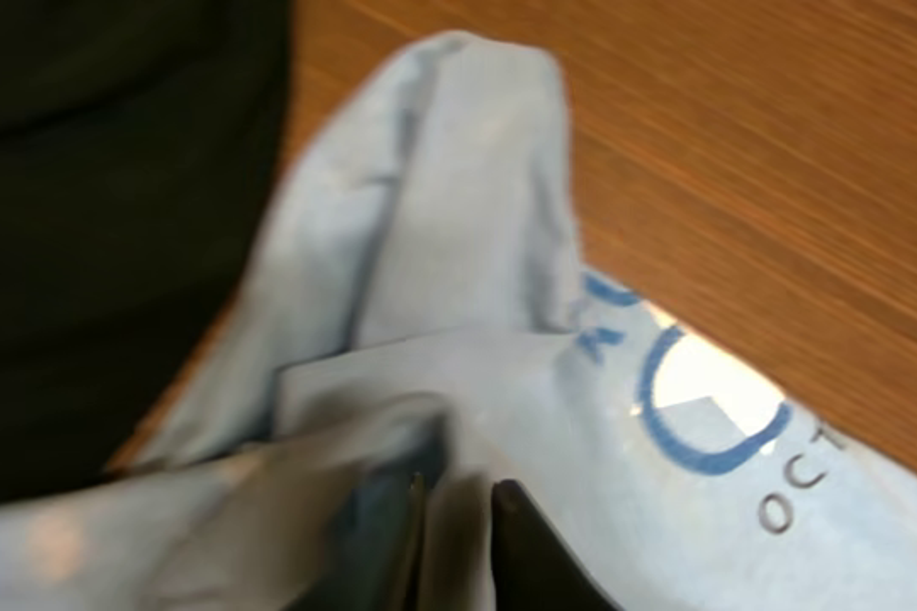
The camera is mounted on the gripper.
### Give the two-axis move, ignoring depth, that centers the gripper on the black garment at (x=99, y=102).
[A] right: 0.119 m, up: 0.054 m [B] right: 0.119 m, down: 0.054 m [C] left: 0.119 m, down: 0.054 m [D] left: 0.119 m, up: 0.054 m
[D] left: 0.119 m, up: 0.054 m

### Give the two-axis move, ignoring depth, that centers the gripper on the cloth at (x=722, y=508).
[A] left: 0.097 m, up: 0.083 m [B] left: 0.097 m, down: 0.083 m [C] right: 0.097 m, up: 0.083 m [D] right: 0.097 m, down: 0.083 m
[D] right: 0.097 m, down: 0.083 m

### Project the fingertip-to-black garment at (x=99, y=102) vector onto the approach axis: how long is it?
[A] 0.059 m [B] 0.121 m
[B] 0.121 m

### At what distance from the camera does the cloth at (x=722, y=508) appear?
[A] 0.202 m [B] 0.116 m
[A] 0.202 m

